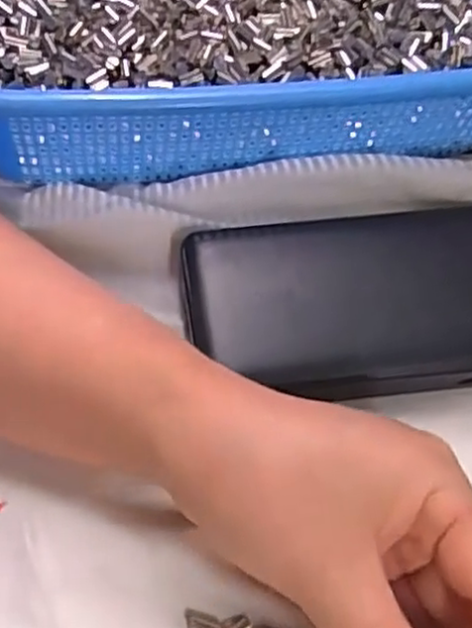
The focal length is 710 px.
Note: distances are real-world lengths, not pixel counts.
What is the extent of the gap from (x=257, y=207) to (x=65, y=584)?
0.559ft

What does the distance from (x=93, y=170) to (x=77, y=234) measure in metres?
0.032

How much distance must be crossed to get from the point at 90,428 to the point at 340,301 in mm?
112

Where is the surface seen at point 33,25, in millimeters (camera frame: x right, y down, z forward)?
(-98, -139, 332)

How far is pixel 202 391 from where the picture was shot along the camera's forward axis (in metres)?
0.218

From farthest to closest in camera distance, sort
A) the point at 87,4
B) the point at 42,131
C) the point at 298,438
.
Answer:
the point at 87,4, the point at 42,131, the point at 298,438

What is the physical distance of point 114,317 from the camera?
0.767 feet

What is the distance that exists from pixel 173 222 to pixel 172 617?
0.508 ft

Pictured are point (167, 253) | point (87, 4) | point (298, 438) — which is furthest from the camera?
point (87, 4)

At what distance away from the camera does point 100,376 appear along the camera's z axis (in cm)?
22.3

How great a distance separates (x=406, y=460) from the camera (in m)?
0.206

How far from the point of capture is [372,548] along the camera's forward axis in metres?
0.197

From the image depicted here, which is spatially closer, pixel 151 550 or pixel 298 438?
pixel 298 438

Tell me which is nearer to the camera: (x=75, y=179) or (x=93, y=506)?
(x=93, y=506)

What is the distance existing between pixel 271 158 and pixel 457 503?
170 millimetres

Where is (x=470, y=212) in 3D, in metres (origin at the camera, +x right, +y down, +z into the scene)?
(0.096, -0.042, 0.306)

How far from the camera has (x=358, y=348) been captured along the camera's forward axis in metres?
0.277

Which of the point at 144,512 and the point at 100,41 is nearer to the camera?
the point at 144,512

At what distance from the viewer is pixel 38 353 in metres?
0.227

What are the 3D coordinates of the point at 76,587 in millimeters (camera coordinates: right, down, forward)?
(-55, 94, 239)

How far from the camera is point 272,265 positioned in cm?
28.8

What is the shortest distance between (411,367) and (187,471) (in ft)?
0.342

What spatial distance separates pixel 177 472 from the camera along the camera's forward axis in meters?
0.222
